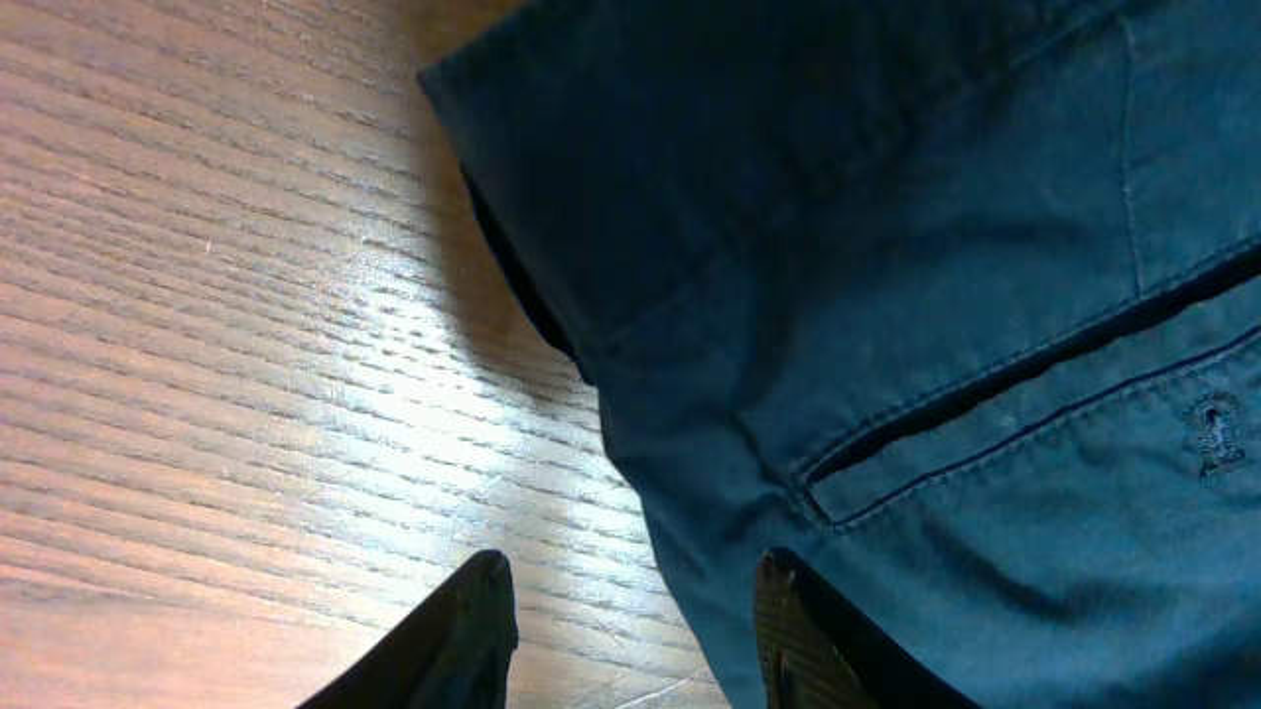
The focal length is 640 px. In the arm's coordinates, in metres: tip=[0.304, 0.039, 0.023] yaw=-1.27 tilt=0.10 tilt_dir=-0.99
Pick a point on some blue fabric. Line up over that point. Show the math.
Blue fabric: pixel (877, 217)
Where the gripper would land: (615, 467)
Error right in the image ~ 0.042 m
Error up in the image ~ 0.049 m
Image right, in the arm's axes = (cos(yaw), sin(yaw)) = (cos(-1.27), sin(-1.27)) = (0.296, -0.955)
Image up, in the arm's axes = (-sin(yaw), cos(yaw)) = (0.955, 0.296)
Move = error right * image right + error up * image up = 0.042 * (0.296, -0.955) + 0.049 * (0.955, 0.296) = (0.059, -0.026) m
Goal = tip + move = (0.304, 0.039) + (0.059, -0.026) = (0.363, 0.013) m
Length of the move = sqrt(0.059**2 + (-0.026)**2) = 0.064 m
Lined up before the move (within 0.02 m)? 0.064 >= 0.02, so no
